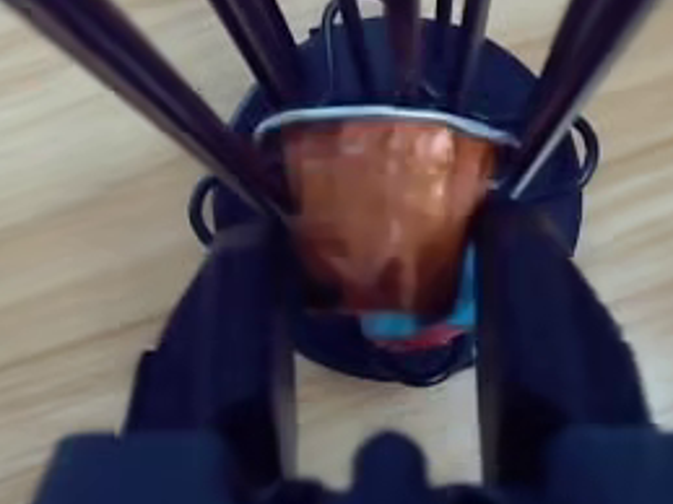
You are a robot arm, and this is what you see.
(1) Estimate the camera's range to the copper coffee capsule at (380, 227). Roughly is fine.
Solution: 11 centimetres
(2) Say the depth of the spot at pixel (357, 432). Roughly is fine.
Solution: 23 centimetres
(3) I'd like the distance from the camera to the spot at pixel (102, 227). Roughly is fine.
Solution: 25 centimetres
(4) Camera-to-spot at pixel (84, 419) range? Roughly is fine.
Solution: 24 centimetres
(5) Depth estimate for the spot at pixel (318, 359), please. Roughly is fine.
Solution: 23 centimetres
